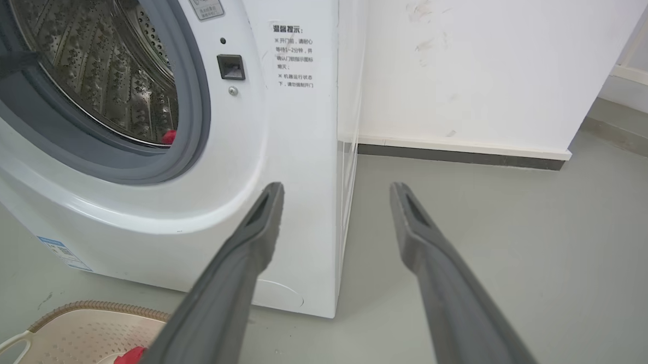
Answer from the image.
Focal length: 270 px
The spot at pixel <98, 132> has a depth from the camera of 43 cm.
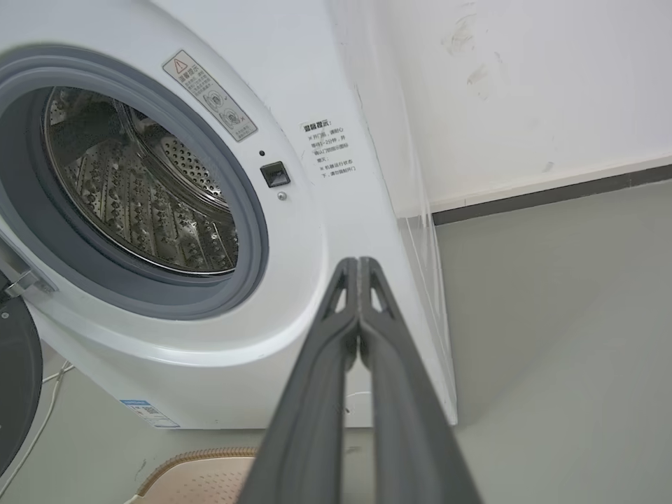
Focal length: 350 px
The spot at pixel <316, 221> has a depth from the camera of 34 cm.
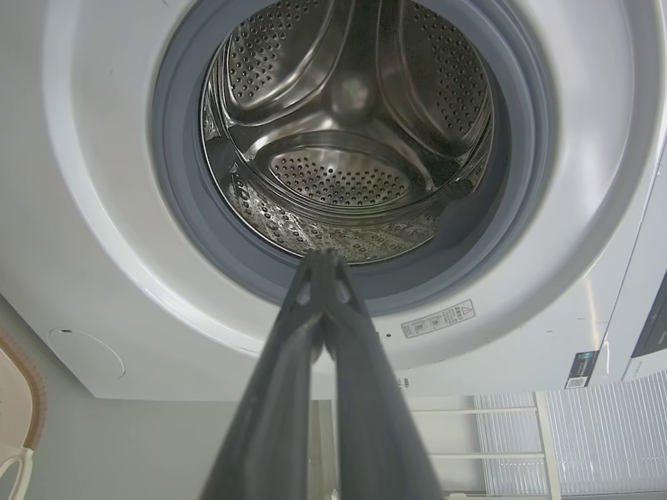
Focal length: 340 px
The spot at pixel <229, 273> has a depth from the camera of 37 cm.
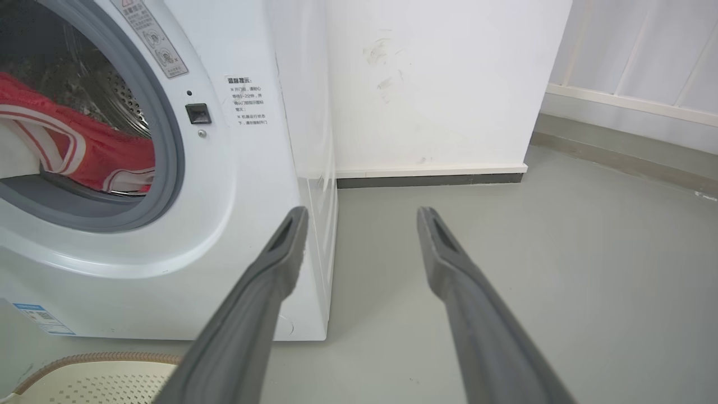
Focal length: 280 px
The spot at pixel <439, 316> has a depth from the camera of 60 cm.
